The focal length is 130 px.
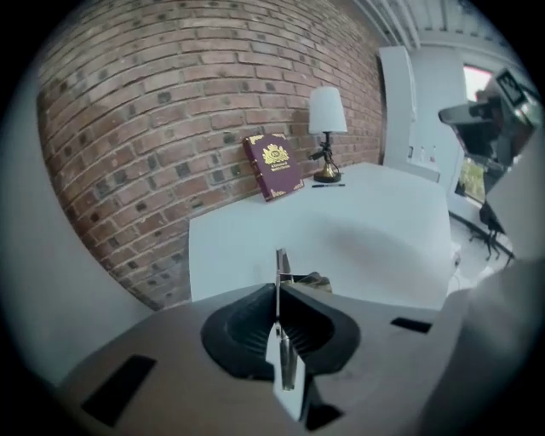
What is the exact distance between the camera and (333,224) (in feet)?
0.990

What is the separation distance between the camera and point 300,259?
0.233 metres

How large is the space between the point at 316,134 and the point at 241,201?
19.32 inches

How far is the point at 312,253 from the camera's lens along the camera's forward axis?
0.240 meters

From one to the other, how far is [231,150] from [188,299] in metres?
0.740

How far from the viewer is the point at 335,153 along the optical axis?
0.683m

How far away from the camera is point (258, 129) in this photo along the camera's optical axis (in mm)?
410

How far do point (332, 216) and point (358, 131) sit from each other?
2.907ft

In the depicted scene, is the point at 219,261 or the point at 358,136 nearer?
the point at 219,261

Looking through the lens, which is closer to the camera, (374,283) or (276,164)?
(374,283)

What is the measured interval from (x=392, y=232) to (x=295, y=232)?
0.790ft

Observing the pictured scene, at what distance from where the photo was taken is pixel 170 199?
352mm

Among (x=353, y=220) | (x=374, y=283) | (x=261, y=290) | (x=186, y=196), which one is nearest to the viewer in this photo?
(x=261, y=290)

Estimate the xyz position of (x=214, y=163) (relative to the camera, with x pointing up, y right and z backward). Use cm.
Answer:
(18.6, -19.7, -38.5)

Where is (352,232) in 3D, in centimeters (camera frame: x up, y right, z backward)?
(-3.2, 18.2, -26.7)

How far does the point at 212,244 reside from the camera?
11.54 inches

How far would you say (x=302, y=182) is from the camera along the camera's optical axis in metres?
0.466

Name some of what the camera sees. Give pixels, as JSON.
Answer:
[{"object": "strip", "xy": [280, 263]}]
